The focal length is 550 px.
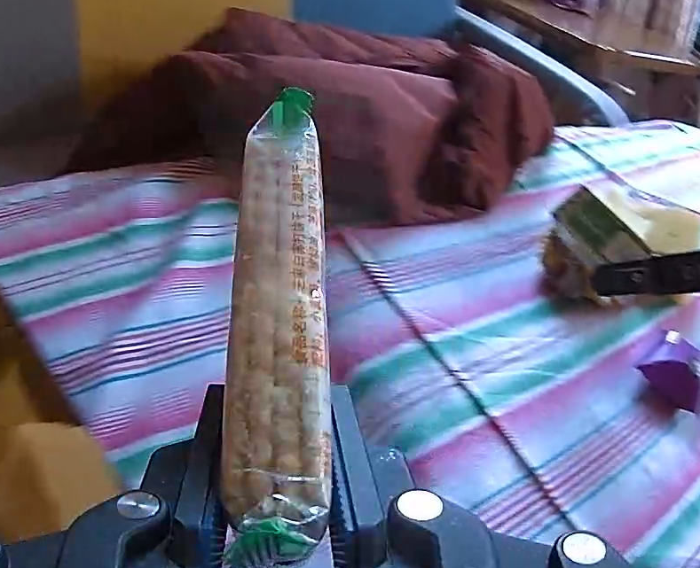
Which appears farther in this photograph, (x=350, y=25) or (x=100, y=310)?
(x=350, y=25)

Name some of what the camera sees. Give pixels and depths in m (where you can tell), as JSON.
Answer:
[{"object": "long clear snack packet", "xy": [278, 311]}, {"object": "purple packet", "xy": [680, 373], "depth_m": 0.312}]

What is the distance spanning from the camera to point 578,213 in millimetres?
320

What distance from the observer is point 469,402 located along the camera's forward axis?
0.996ft

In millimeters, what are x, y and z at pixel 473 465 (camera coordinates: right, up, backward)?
(67, -95, -273)

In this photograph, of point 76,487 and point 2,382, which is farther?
point 2,382

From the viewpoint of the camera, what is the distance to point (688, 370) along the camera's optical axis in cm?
30.9

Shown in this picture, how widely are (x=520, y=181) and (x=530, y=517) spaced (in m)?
0.336

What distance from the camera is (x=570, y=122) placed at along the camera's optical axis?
840 millimetres

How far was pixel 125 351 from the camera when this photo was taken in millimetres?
290

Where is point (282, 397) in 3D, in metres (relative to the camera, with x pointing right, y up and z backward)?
(-0.011, -0.018, -0.087)

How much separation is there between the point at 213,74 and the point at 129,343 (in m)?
0.251

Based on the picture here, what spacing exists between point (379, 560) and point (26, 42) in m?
0.939

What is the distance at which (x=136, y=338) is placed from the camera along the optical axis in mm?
298

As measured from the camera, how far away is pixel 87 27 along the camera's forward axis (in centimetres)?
75.0

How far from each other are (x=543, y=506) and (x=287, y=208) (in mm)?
230

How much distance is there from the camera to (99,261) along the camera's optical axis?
0.343 metres

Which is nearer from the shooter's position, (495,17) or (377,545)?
(377,545)
